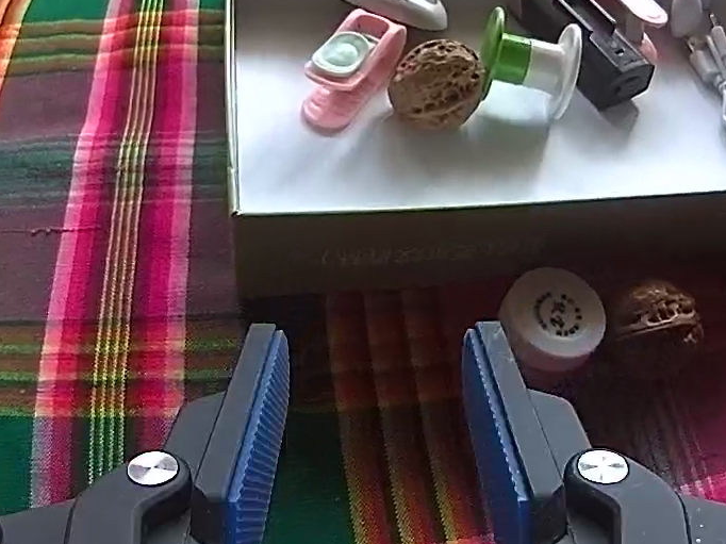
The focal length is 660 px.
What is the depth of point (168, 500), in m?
0.072
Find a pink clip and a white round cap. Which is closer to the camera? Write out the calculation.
Pink clip: at (346, 69), depth: about 19.8 cm
White round cap: at (553, 314), depth: about 15.5 cm
Compare the depths: 15.5 < 19.8
Closer to the camera: white round cap
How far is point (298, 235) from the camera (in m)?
0.149
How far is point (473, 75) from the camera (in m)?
0.203
